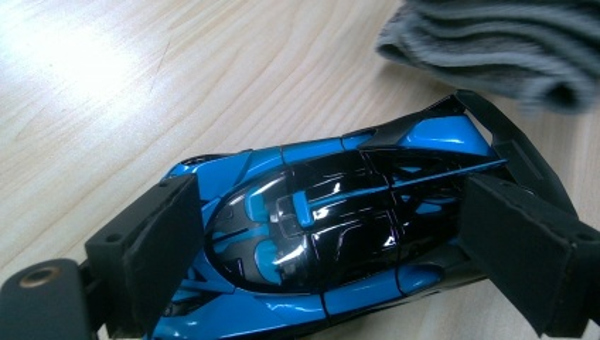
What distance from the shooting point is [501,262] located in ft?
0.238

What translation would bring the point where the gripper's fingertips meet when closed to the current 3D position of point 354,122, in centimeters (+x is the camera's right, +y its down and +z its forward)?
(1.8, -3.2, 4.4)

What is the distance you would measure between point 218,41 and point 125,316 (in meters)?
0.163

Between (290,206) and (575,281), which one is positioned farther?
(290,206)

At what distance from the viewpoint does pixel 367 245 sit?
0.093m

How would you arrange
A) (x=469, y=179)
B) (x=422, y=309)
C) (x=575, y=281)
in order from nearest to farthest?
1. (x=575, y=281)
2. (x=469, y=179)
3. (x=422, y=309)

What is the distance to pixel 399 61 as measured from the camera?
0.543ft

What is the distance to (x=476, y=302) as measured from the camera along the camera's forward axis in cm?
11.5

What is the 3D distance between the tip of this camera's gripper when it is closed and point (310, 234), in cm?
2.5

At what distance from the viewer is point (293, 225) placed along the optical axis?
9.6 cm

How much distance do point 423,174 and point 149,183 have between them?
112 mm

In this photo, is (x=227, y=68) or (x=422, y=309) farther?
(x=227, y=68)

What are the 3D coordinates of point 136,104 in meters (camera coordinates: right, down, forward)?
(-0.084, -0.034, 0.157)

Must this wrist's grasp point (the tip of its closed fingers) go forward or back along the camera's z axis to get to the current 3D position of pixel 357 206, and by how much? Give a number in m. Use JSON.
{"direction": "back", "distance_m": 0.021}

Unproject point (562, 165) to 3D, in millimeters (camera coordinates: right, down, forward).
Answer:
(128, -3, 149)

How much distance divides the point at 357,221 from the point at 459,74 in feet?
0.321

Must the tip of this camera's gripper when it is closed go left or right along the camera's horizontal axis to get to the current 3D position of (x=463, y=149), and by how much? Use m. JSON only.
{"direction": "right", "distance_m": 0.045}

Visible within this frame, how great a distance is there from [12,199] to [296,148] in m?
0.123

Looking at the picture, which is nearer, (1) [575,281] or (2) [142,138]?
(1) [575,281]

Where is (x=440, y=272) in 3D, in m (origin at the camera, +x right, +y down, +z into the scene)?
(0.044, 0.032, 0.095)

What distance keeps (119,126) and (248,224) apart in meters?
0.095

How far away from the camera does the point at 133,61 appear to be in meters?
0.173

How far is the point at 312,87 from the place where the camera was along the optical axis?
16.8 cm

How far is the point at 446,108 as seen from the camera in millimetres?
123

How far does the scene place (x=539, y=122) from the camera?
16.2 cm

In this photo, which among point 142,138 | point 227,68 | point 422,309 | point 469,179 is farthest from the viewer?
point 227,68

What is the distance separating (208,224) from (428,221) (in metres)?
0.068
